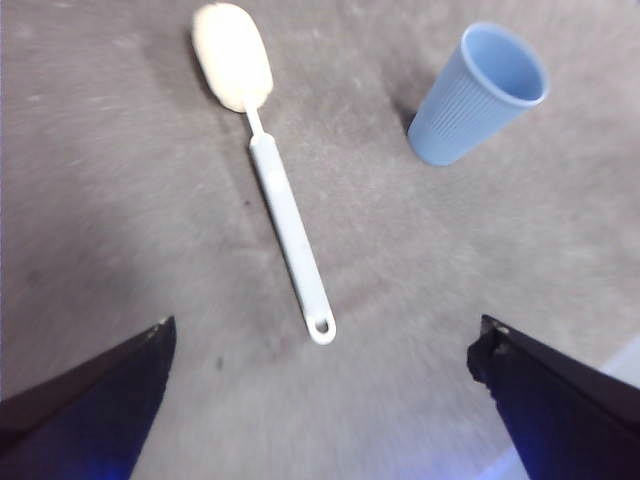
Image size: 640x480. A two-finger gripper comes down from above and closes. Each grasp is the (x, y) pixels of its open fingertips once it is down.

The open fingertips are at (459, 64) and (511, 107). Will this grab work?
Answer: No

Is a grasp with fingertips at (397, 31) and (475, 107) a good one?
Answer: No

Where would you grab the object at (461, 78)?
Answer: [[441, 54], [524, 124]]

